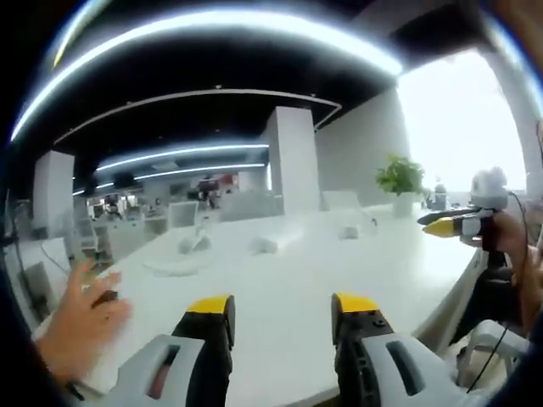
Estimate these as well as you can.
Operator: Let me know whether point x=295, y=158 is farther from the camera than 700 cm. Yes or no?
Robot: No
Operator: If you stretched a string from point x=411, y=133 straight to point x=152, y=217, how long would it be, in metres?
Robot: Close to 3.713 m.
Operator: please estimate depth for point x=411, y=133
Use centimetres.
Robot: I'd estimate 177.6 cm.
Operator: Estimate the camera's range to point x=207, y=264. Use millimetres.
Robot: It's 368 mm away.
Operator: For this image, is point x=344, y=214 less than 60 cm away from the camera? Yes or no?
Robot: No
